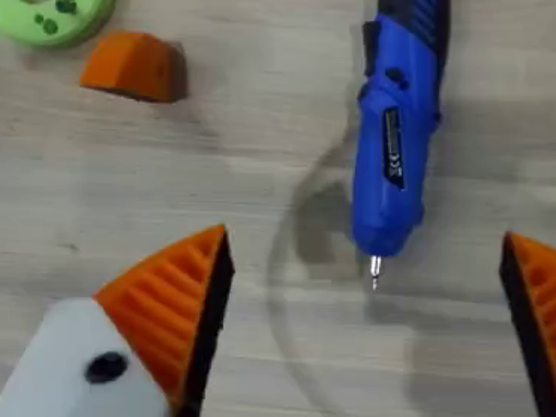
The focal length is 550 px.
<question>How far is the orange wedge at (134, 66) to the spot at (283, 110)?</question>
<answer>Roughly 4.1 inches.</answer>
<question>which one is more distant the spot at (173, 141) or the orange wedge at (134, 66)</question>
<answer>The spot at (173, 141).</answer>
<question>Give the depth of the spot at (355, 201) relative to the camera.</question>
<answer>Roughly 13.7 inches.</answer>
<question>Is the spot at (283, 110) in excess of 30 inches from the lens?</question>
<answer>No.</answer>
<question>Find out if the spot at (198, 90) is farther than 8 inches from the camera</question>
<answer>Yes.</answer>
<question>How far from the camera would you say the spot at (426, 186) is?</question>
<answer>Roughly 14.8 inches.</answer>
